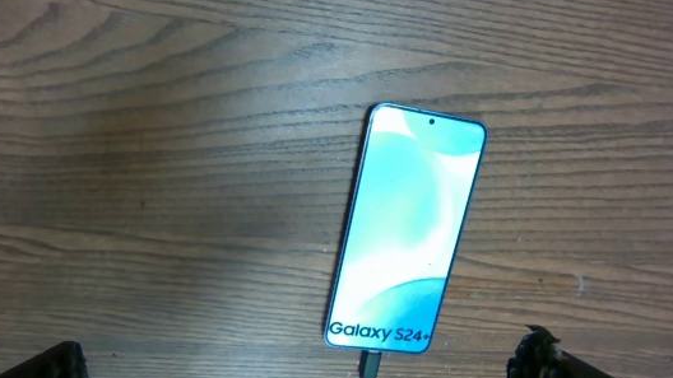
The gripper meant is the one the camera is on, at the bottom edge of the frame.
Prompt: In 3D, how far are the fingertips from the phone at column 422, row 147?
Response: 188 mm

